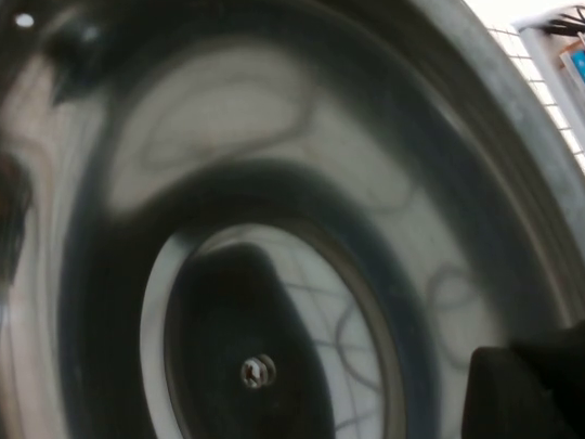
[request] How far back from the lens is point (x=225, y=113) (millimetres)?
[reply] About 138 millimetres.
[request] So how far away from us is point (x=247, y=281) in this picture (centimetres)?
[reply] Estimated at 15.7 centimetres.
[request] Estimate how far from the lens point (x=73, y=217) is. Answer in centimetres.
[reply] Around 14.8 centimetres.
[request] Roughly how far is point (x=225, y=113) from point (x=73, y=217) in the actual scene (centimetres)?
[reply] ~4.3 centimetres
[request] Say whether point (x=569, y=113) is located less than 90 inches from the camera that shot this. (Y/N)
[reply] Y
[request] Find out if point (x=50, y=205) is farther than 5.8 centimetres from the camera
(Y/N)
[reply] Y
